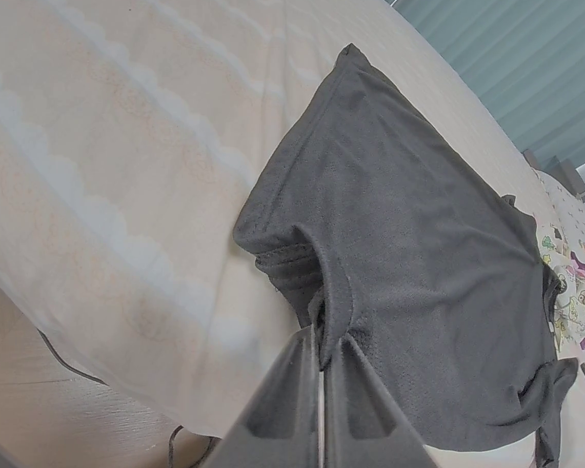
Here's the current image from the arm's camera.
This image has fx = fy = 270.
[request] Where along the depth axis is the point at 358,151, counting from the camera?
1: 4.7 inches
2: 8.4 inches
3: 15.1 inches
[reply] 2
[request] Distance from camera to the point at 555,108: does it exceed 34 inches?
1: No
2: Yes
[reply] 2
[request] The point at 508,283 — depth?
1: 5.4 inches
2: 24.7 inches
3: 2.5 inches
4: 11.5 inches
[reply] 4
